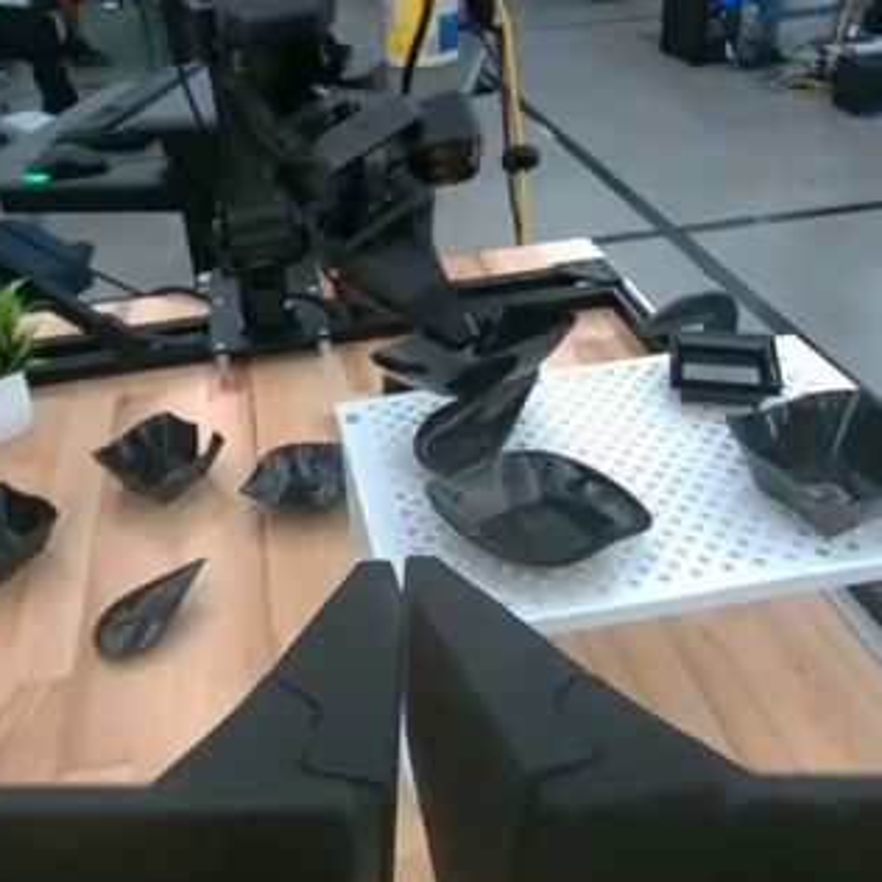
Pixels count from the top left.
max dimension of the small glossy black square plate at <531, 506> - 10 cm
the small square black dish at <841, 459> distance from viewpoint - 48 cm
